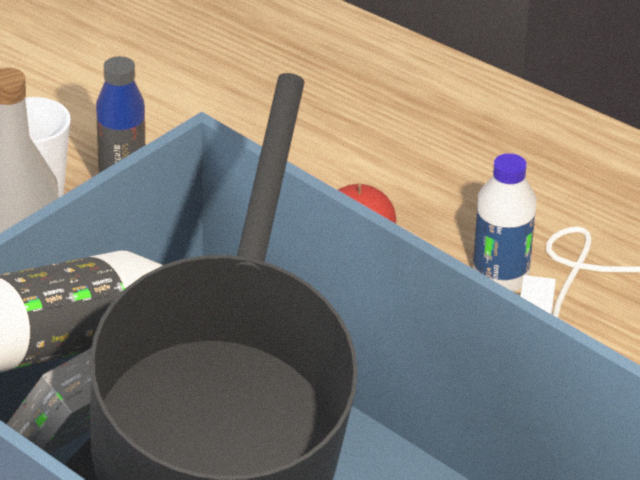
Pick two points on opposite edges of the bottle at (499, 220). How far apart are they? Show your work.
Actual span ≈ 5.2 cm
Endpoints: (476, 218), (533, 223)
Apparent span = sqrt((533 - 476)^2 + (223 - 218)^2) = 57 px
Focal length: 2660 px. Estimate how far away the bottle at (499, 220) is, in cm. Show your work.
Distance = focal length * actual span / apparent span = 2660 * 5.2 / 57 = 242.7 cm
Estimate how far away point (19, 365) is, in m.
2.10
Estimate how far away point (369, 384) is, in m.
2.33
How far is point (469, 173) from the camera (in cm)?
262.9
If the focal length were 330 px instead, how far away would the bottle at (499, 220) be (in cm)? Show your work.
Distance = focal length * actual span / apparent span = 330 * 5.2 / 57 = 30.1 cm
